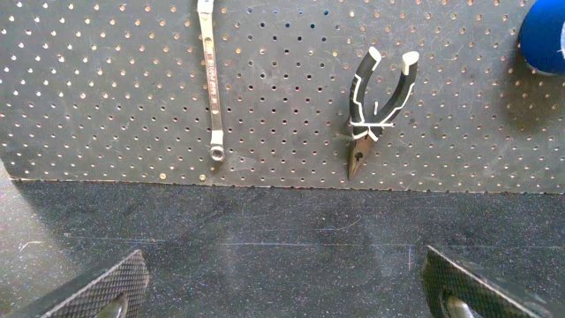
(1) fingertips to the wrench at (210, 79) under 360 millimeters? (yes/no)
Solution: Yes
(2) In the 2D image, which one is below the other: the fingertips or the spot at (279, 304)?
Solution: The spot at (279, 304)
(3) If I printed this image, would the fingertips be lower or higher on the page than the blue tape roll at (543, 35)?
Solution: Lower
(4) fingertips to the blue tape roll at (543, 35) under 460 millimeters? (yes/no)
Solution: Yes
